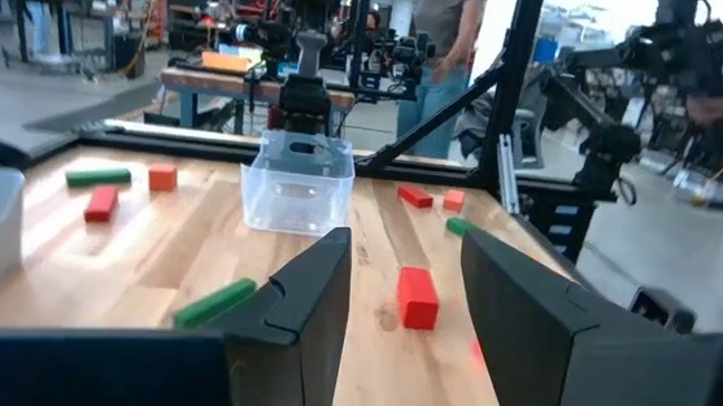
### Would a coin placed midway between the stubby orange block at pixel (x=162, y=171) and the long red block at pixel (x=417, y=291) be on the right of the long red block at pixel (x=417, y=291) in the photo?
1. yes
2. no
2.

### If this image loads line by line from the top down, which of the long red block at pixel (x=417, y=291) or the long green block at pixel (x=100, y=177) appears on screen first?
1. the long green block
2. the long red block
1.

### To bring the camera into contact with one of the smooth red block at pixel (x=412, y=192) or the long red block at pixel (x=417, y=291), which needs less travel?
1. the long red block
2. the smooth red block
1.

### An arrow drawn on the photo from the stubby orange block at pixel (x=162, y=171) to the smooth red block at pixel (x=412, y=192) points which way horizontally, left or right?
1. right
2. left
1.

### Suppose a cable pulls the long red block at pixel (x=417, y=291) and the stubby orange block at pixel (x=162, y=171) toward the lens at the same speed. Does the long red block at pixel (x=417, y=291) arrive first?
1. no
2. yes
2.

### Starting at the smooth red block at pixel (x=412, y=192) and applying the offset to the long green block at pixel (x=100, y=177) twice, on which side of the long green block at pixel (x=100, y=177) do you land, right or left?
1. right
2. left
2.

